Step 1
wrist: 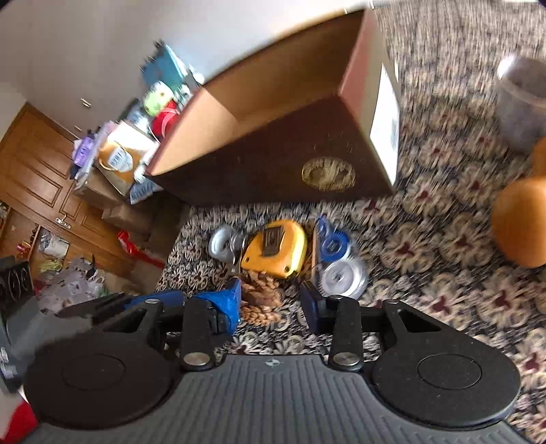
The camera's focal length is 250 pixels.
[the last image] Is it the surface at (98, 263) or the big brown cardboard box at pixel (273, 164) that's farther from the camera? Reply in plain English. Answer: The surface at (98, 263).
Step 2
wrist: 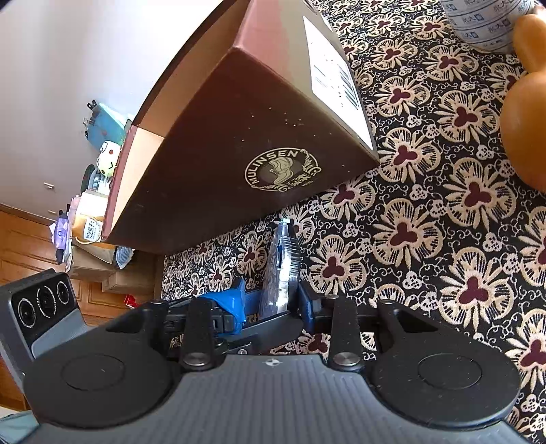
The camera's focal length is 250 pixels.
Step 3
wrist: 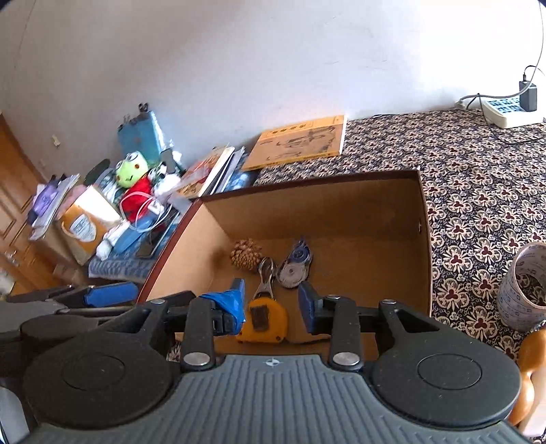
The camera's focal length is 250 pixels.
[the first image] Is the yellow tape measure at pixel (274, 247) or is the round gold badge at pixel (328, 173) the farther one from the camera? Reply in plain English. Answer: It would be the yellow tape measure.
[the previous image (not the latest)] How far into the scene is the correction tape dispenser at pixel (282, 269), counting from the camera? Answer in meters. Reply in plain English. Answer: 0.141 metres from the camera.
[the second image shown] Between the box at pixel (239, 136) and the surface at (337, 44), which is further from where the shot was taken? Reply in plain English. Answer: The surface at (337, 44), I'd say.
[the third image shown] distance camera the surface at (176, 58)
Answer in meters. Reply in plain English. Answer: Somewhere near 0.613 metres.
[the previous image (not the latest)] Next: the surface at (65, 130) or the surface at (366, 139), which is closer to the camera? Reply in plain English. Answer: Pretty sure it's the surface at (366, 139).
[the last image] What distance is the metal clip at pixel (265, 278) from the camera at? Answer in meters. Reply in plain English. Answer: The camera is 0.347 metres from the metal clip at pixel (265, 278).
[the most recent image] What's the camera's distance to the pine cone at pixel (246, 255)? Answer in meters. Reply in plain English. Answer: That's 0.359 metres.
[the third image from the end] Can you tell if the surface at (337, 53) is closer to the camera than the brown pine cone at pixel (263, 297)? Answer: no
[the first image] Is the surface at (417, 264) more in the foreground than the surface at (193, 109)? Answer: yes
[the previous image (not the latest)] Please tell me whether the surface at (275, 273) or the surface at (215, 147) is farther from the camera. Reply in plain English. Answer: The surface at (275, 273), it's more distant.
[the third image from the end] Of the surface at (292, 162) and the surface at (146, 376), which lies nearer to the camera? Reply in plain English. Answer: That would be the surface at (146, 376).
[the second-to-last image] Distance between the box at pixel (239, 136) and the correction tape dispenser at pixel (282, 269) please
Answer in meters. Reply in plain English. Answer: I'd say 0.075 metres.
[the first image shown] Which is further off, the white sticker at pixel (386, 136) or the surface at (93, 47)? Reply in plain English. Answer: The surface at (93, 47) is further away.
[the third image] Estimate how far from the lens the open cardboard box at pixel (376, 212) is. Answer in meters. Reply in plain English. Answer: The depth is 0.309 metres.
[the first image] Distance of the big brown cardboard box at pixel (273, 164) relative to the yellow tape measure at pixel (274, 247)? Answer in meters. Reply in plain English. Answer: ~0.078 metres
